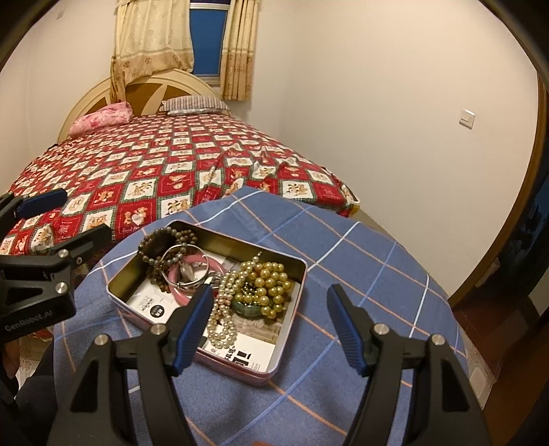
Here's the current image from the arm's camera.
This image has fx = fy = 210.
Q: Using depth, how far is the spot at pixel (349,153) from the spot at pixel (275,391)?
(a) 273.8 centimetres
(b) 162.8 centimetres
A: (b)
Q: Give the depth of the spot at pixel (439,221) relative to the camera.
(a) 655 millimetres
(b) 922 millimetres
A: (b)
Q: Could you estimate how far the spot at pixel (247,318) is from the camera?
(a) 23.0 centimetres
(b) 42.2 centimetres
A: (a)
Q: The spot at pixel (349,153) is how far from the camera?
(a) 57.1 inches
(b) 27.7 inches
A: (a)
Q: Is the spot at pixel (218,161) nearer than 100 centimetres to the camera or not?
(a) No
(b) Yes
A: (b)
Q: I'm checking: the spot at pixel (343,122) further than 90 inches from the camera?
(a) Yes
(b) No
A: (b)
